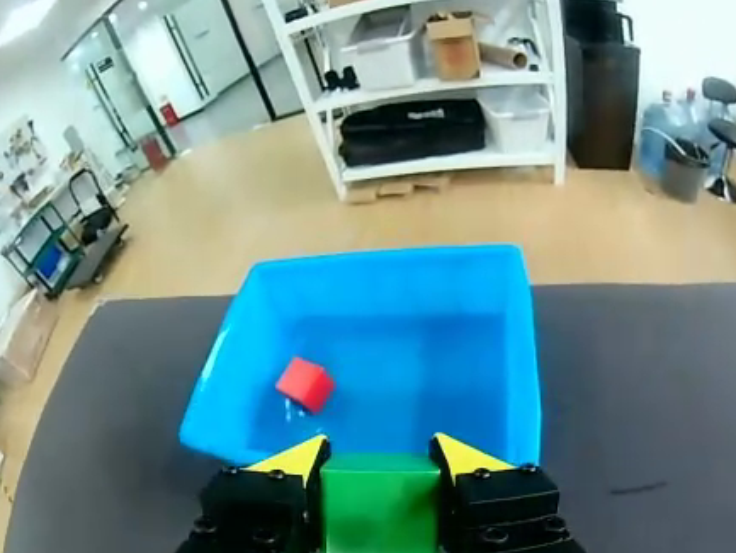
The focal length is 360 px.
Q1. For the blue plastic box at x=362, y=264 and the green cube at x=379, y=514, which is farther from the camera? Tell me briefly.
A1. Looks like the blue plastic box.

Q2. Let me know the depth of the surface at x=454, y=383. Give it in mm. Tell me briefly.
A2. 257 mm, roughly.

Q3. Determine whether the red cube at x=305, y=383 is positioned at a distance of less than 400 mm from the camera. Write 1 for yes and 0 for no.
A3. 1

